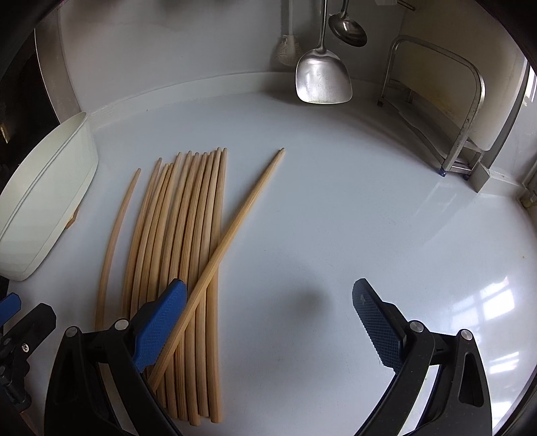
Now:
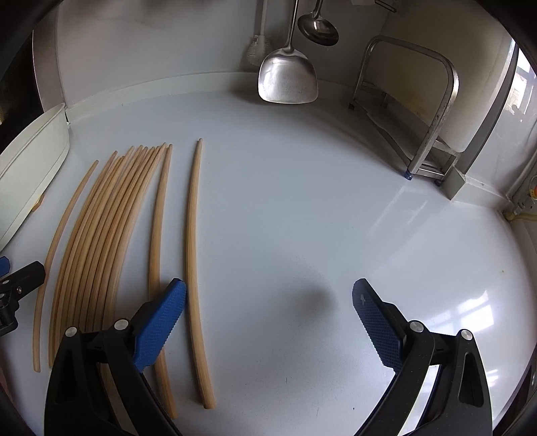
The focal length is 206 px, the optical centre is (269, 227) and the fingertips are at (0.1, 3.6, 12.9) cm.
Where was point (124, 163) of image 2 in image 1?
[177, 171]
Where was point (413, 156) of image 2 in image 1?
[447, 155]
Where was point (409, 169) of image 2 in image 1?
[444, 167]
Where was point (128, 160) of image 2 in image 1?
[180, 167]
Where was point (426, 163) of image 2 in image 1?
[456, 160]
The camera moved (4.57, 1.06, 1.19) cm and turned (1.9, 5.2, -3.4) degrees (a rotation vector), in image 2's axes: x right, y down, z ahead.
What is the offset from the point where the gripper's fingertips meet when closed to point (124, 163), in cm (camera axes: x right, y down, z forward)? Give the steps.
Same point in image 1: (177, 171)
Lens distortion: too large to triangulate
Depth by eye ~ 17.6 cm
Right of the camera ~ -15.8 cm
Down from the camera ~ -7.0 cm
Offset = (right, down, depth) - fingertips = (-15.8, -7.0, 17.6) - (0.1, 3.6, 12.9) = (-15.9, -10.6, 4.7) cm
Would the fingertips close on that exact spot? no
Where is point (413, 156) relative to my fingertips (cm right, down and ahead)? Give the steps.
Same point in image 1: (447, 155)
Lens distortion: too large to triangulate
Depth by eye ~ 20.7 cm
Right of the camera ~ 18.7 cm
Down from the camera ~ -9.2 cm
Offset = (right, down, depth) - fingertips = (18.7, -9.2, 20.7) - (0.1, 3.6, 12.9) = (18.6, -12.8, 7.8) cm
Would the fingertips close on that exact spot? no
